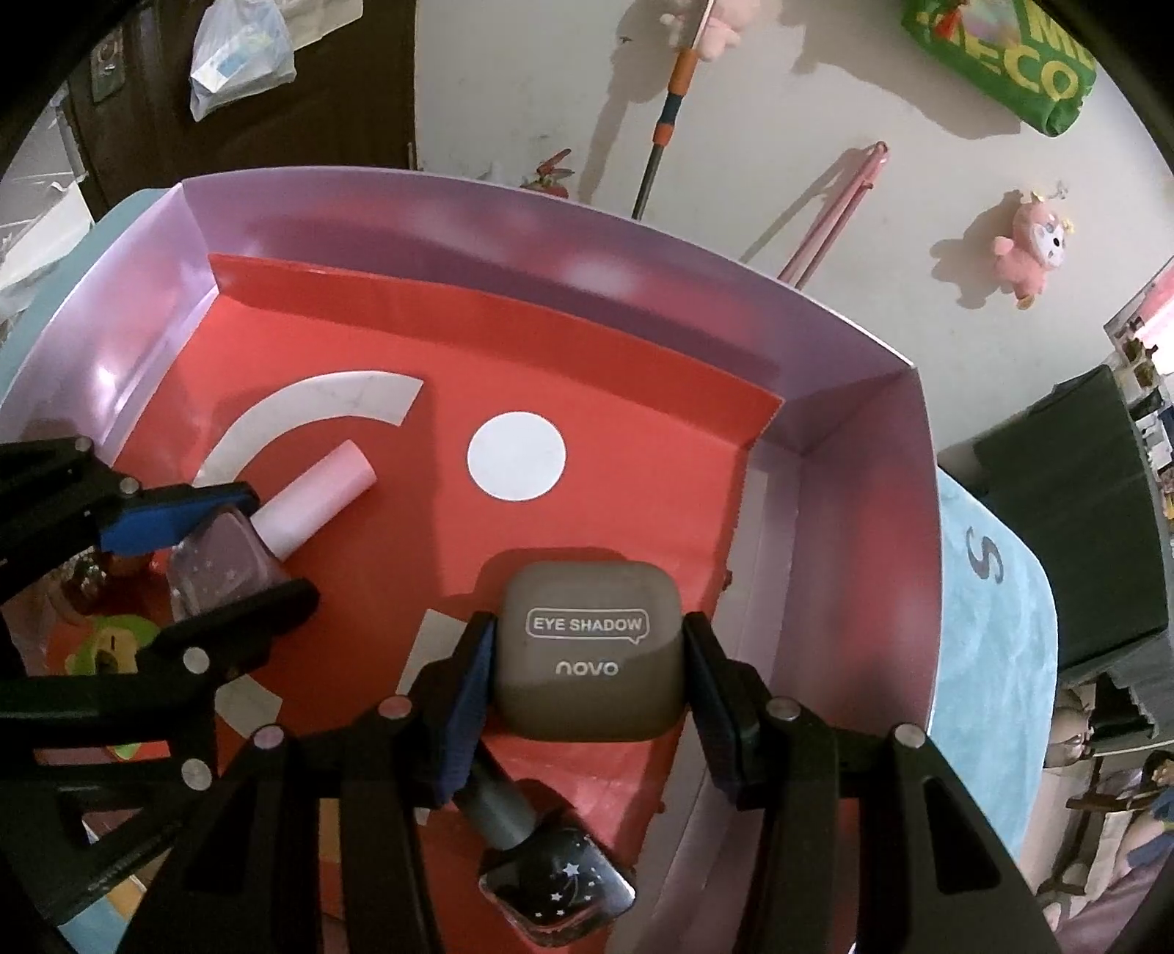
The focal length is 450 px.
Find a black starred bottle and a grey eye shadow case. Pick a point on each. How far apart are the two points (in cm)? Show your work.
Black starred bottle: pixel (558, 885), depth ≈ 8.5 cm
Grey eye shadow case: pixel (589, 650), depth ≈ 10.5 cm
Gap across the image ≈ 6.2 cm
Depth gap = 10.5 - 8.5 = 2.0 cm
Total distance = √(gap across the image² + depth gap²) = √(6.2² + 2.0²) = 6.5 cm
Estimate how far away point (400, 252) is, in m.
0.130
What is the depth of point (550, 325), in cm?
13.9
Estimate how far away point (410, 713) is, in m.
0.075
